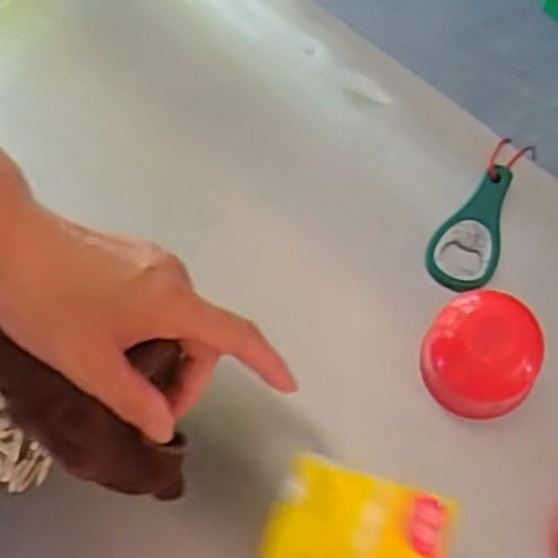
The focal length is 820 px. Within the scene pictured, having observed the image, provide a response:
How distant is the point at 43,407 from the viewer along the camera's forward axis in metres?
0.35

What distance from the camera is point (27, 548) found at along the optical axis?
0.92 m

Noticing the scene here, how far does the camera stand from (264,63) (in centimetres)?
99.3

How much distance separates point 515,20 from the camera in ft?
3.47

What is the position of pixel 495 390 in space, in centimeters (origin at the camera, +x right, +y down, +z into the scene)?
(12.1, 6.2, 44.7)

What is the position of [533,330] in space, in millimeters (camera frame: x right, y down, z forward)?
(147, 30, 459)

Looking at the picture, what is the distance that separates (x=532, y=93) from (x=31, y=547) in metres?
0.81

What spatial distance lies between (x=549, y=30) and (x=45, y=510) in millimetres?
851

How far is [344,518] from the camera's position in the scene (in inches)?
15.83

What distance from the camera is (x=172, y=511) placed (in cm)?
93.0

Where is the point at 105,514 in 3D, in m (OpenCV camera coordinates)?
(-0.190, 0.262, 0.929)

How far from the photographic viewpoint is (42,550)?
0.92m

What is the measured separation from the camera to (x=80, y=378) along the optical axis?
34.4 centimetres

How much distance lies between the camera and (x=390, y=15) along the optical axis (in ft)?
3.53

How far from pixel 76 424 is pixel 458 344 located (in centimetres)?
21.9
